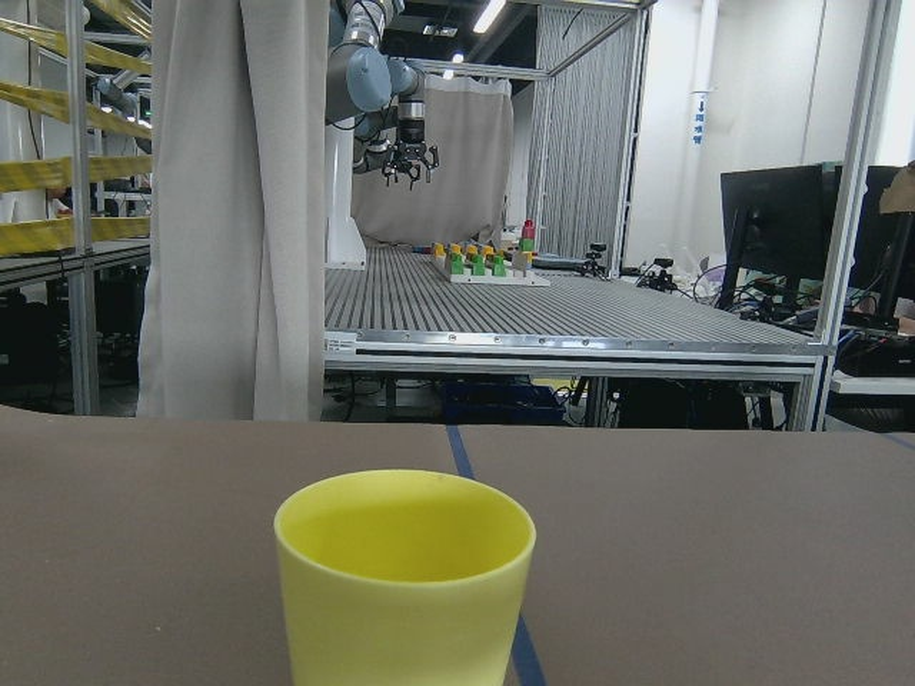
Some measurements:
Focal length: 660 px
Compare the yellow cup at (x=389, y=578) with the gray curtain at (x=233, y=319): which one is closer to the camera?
The yellow cup.

